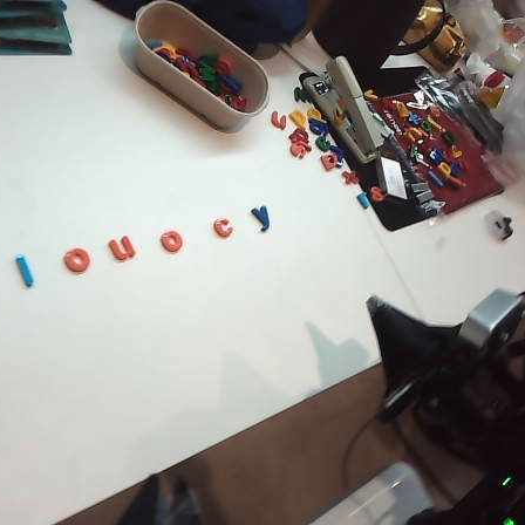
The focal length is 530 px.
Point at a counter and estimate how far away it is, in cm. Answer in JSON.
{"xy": [9, 400], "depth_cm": 45.1}
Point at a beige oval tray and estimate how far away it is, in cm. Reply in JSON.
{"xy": [185, 88], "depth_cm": 66.5}
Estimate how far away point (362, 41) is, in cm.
87.6
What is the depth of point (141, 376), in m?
0.51
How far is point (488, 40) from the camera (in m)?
1.09
